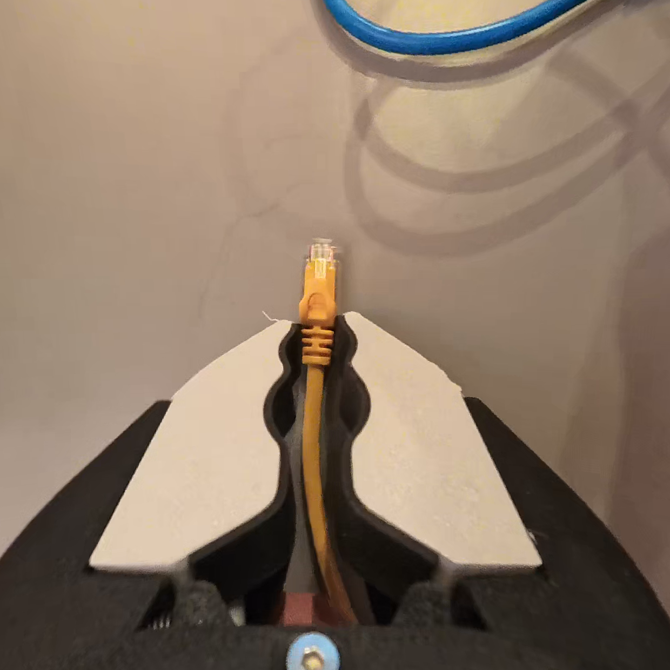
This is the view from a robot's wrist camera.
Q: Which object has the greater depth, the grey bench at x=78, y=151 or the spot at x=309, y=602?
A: grey bench at x=78, y=151
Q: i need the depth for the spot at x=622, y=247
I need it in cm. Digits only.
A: 14.7
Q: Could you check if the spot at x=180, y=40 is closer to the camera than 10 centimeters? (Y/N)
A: N
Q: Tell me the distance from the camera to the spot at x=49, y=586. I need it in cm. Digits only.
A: 5.6
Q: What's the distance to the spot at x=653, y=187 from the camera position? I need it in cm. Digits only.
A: 15.0
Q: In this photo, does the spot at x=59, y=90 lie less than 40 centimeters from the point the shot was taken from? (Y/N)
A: Y
